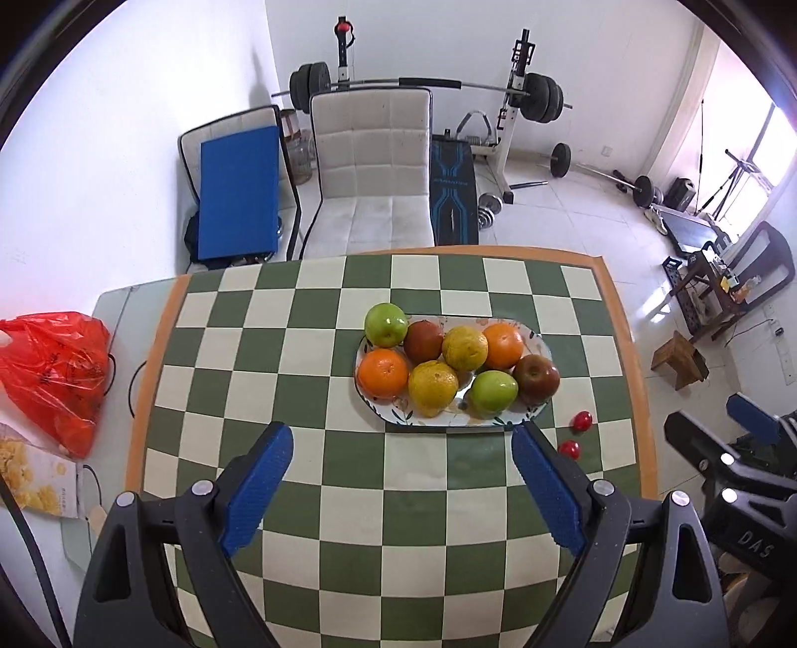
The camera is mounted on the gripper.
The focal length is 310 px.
### Suppose the fingers open to 5.8 inches. Is the orange located at (x=383, y=372) too wide to slip between them? Answer in JSON.
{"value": false}

### if the fingers only open to 0.89 inches, is the green fruit located at (x=386, y=320) narrow enough for them? Answer in JSON.
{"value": false}

### How do I get the oval floral plate located at (x=397, y=410) to the location of the orange located at (x=383, y=372)? Answer in camera directions: left/right, up/down, forward/back. I need it in inches. A rough figure will do. Use signs: + is right and up and forward. Answer in JSON.
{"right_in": -1, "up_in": 2, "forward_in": -1}

